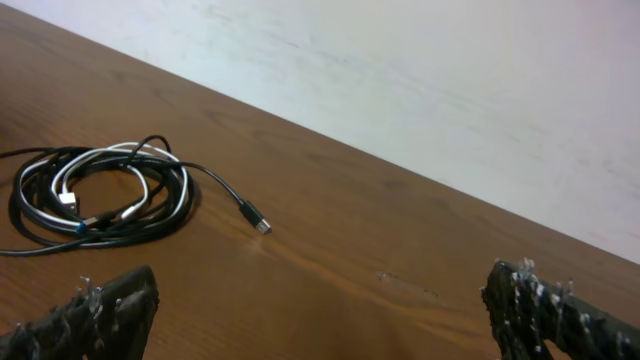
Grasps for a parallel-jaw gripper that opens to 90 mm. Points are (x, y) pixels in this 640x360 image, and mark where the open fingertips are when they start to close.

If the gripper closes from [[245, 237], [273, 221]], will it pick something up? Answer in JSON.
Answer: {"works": false, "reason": "off_balance"}

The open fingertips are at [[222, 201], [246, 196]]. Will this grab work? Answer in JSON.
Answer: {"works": true}

